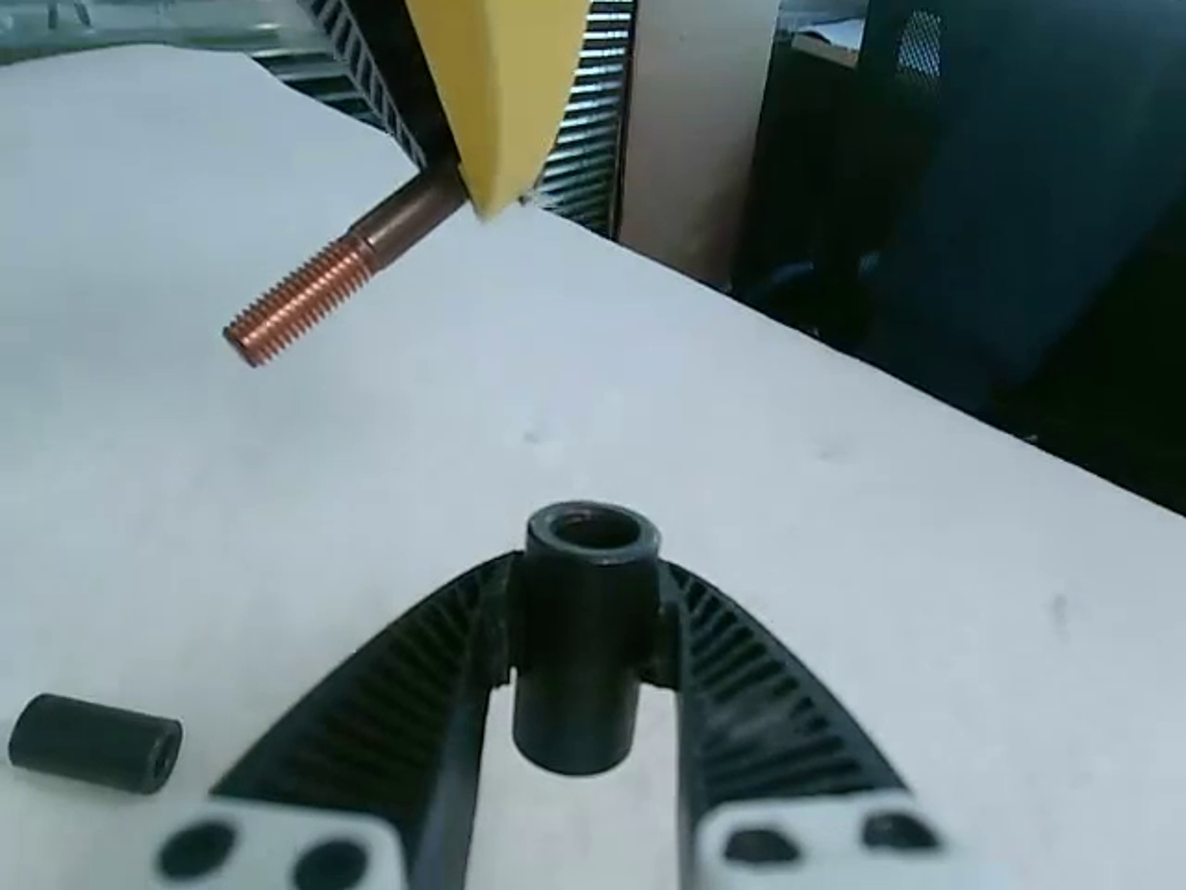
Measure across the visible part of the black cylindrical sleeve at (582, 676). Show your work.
Actual size: about 4.2 cm
Endpoints: (579, 774), (588, 504)
Size in pixels = sqrt((588 - 579)^2 + (774 - 504)^2) = 270 px
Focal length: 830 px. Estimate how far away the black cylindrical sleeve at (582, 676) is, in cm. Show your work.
Depth = focal length * actual size / size in pixels = 830 * 4.2 / 270 = 12.9 cm
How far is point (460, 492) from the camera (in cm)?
30.5
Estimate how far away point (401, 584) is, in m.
0.267
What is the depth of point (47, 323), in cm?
33.5
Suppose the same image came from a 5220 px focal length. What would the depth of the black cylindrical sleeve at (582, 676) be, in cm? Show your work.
Depth = focal length * actual size / size in pixels = 5220 * 4.2 / 270 = 81.2 cm
